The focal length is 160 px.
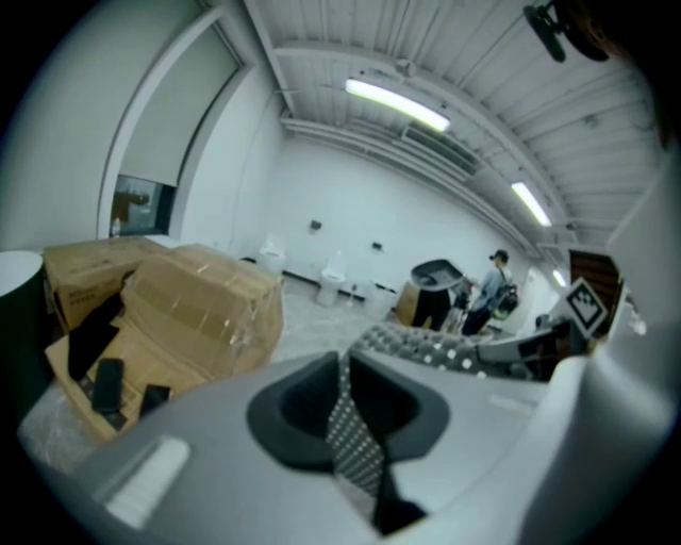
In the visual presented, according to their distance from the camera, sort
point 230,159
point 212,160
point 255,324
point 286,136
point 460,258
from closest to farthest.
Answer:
point 255,324, point 212,160, point 230,159, point 286,136, point 460,258

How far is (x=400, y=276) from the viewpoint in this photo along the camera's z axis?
2757 mm

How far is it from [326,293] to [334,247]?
853 millimetres

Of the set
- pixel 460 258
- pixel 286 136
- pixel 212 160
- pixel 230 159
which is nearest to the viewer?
pixel 212 160

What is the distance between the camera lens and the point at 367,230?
2.581 m

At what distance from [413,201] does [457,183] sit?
2.549 feet

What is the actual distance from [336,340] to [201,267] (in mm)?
1288

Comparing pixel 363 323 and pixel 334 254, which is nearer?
pixel 363 323

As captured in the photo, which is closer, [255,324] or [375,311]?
[255,324]

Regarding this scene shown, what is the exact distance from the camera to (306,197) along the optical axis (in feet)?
7.993

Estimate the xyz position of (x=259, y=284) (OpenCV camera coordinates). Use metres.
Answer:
(-0.314, 0.046, 0.585)

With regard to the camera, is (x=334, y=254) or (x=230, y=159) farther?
(x=334, y=254)

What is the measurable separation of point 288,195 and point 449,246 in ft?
9.828

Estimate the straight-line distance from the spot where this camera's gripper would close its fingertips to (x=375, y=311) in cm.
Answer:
223.9

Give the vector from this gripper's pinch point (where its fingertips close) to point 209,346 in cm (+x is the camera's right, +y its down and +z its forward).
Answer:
(-39.4, 16.4, 26.3)

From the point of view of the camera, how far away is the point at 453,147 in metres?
1.560

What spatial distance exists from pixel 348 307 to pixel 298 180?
215.6cm

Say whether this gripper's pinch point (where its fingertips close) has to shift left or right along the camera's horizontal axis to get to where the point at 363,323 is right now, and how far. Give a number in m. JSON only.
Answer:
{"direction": "right", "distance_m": 0.293}

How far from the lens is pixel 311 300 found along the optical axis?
2119 mm

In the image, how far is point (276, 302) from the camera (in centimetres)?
65.9

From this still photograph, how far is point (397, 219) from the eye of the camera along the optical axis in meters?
2.559

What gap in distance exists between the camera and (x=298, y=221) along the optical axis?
251.1 centimetres

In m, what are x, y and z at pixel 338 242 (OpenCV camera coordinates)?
(-0.023, -0.501, 2.606)

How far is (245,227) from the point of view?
2202 millimetres

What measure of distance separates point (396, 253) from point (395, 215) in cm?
65.1

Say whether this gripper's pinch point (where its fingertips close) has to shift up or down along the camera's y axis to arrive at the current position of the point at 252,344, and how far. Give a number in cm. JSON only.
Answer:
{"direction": "down", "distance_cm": 17.7}

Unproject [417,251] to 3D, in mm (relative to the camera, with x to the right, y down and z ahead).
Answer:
(1364, -372, 2675)
